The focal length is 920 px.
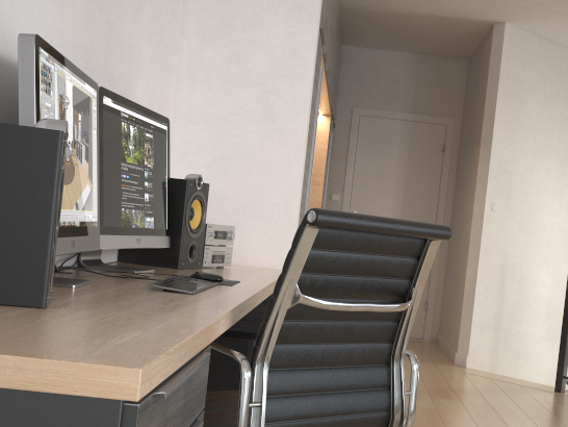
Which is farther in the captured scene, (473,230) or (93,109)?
(473,230)

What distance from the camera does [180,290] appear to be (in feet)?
7.79

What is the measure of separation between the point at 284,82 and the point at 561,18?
11.1ft

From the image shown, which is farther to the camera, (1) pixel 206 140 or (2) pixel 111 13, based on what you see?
(1) pixel 206 140

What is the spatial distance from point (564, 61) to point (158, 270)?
545cm

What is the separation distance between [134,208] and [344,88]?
5.99 meters

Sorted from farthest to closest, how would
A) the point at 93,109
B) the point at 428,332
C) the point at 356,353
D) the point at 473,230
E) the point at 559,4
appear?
the point at 428,332 > the point at 473,230 > the point at 559,4 > the point at 93,109 > the point at 356,353

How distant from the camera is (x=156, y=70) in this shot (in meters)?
3.82

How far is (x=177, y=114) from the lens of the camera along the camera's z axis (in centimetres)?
423

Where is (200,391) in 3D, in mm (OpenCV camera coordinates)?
(-154, 328, 1714)

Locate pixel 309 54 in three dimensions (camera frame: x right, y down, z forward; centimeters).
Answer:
(12, -71, 420)

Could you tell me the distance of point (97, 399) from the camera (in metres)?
1.18

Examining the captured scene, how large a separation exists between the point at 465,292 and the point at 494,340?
50 cm

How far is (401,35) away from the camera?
8.06m

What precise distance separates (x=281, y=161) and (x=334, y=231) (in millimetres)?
2181

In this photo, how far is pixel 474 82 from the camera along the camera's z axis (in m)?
8.00

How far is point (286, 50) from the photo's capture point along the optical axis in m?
4.20

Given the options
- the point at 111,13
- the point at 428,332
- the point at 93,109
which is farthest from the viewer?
the point at 428,332

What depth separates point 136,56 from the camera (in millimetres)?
3476

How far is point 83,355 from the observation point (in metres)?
1.24

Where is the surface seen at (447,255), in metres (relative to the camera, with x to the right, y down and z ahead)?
(1.55, 0.40, 8.60)

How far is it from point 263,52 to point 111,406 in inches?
125

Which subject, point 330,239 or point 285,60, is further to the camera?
point 285,60
